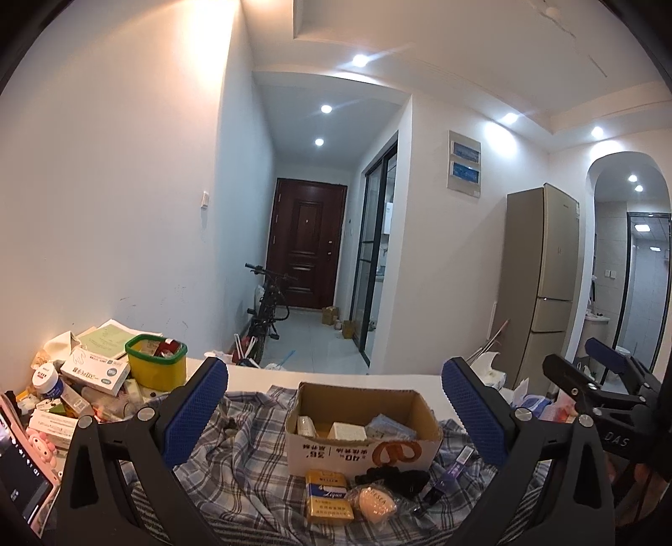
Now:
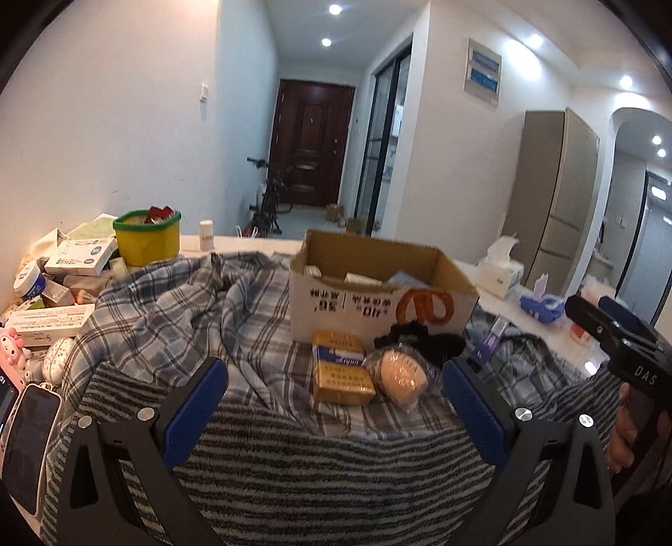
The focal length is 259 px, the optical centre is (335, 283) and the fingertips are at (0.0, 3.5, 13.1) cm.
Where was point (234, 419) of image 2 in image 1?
[250, 538]
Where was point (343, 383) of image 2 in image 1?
[329, 512]
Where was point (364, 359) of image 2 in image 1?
[346, 493]
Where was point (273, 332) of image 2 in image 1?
[274, 467]
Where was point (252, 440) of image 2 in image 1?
out of view
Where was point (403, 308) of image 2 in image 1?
[378, 454]
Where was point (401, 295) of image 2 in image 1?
[375, 446]
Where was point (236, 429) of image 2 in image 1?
[252, 544]
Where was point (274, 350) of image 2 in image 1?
[275, 482]
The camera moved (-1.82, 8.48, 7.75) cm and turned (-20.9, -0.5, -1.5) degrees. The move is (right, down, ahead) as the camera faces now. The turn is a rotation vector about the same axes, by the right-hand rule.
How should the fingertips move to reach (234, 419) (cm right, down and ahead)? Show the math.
Match in image 1: (250, 538)
Lens distortion: too large to triangulate
Depth by eye ≈ 14.6 cm
Right of the camera ≈ -6.8 cm
Down from the camera ≈ 9.1 cm
Offset = (right, down, depth) − fingertips = (-6.8, 9.1, 14.6) − (0.0, 3.5, 13.1) = (-6.8, 5.6, 1.5) cm
Would closing now pinch that exact spot? no
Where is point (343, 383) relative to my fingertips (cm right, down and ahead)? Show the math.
Match in image 1: (329, 512)
Lens distortion: too large to triangulate
Depth by eye ≈ 21.6 cm
Right of the camera ≈ 0.6 cm
Down from the camera ≈ 8.7 cm
Offset = (right, down, depth) − fingertips = (0.6, 8.7, 21.6) − (0.0, 3.5, 13.1) = (0.6, 5.2, 8.5) cm
Would closing now pinch that exact spot? no
